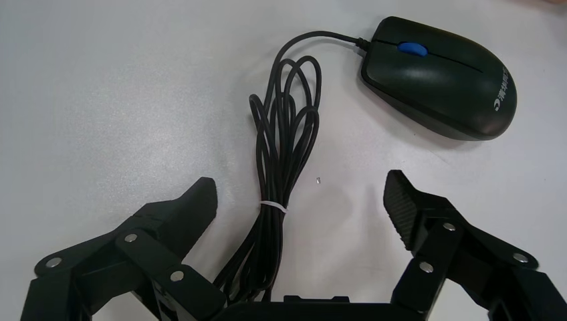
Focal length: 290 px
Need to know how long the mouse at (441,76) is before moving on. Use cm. It comes to about 10.9 cm.
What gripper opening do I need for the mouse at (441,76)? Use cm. Close to 6.4 cm.
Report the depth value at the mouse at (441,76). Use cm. Roughly 18.8 cm.
